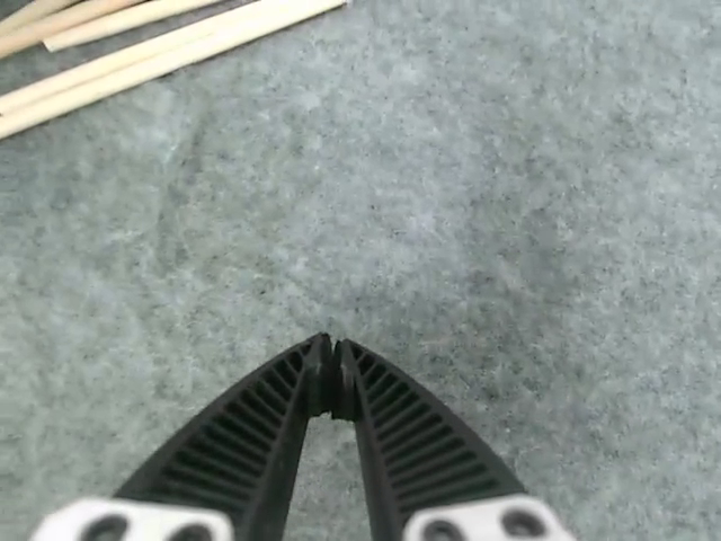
The z-distance from the camera to the spot at pixel column 374, row 336 is 167 millimetres.
The z-distance from the camera to the spot at pixel column 222, row 311 is 161 millimetres.
The z-distance from the camera to the spot at pixel column 381, row 216 is 173 millimetres.
The z-distance from the camera to the spot at pixel column 190, row 448 is 90 millimetres.
The z-distance from the camera to the spot at pixel column 323, row 377 is 122 millimetres.
The z-distance from the camera to the spot at pixel column 492, row 253 is 177 millimetres.
